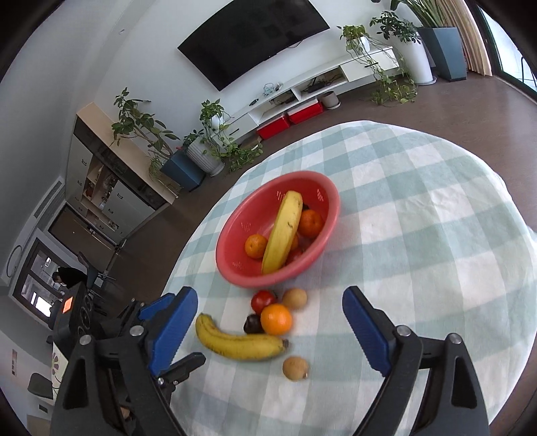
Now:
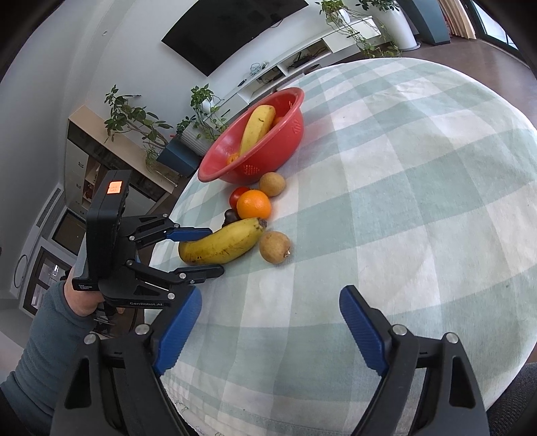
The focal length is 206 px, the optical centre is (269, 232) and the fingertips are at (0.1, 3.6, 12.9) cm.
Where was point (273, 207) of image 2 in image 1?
[293, 321]
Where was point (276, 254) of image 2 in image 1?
[297, 378]
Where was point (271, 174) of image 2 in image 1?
[295, 291]
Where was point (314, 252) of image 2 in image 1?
[327, 376]
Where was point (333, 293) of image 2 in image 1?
[336, 410]
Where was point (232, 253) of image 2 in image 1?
[255, 359]
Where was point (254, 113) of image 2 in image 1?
[283, 214]
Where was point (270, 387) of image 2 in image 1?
out of view
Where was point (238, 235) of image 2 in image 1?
[263, 351]
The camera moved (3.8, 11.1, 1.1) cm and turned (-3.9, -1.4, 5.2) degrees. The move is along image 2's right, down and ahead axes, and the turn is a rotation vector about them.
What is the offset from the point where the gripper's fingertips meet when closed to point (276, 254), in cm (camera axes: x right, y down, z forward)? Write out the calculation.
Same point in image 1: (297, 378)
Lens distortion: too large to triangulate
Estimated depth: about 16.1 cm
Right of the camera = (x - centre x) * depth / focal length = (276 - 269) * 16.1 / 206 = 0.5 cm
Down from the camera = (y - centre y) * depth / focal length = (254 - 232) * 16.1 / 206 = 1.7 cm
From the fingertips = (right, down, depth) - fingertips = (0.5, 1.7, 16.1) - (0.1, 3.6, 12.9) = (0.4, -1.9, 3.2) cm
Between the fingers? no
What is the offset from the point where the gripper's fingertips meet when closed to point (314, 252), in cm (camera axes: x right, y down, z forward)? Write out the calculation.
Same point in image 1: (327, 376)
Lens distortion: too large to triangulate
Estimated depth: about 15.8 cm
Right of the camera = (x - centre x) * depth / focal length = (314 - 269) * 15.8 / 206 = 3.5 cm
Down from the camera = (y - centre y) * depth / focal length = (252 - 232) * 15.8 / 206 = 1.5 cm
From the fingertips = (right, down, depth) - fingertips = (3.5, 1.5, 15.8) - (0.1, 3.6, 12.9) = (3.4, -2.1, 2.9) cm
Between the fingers? no
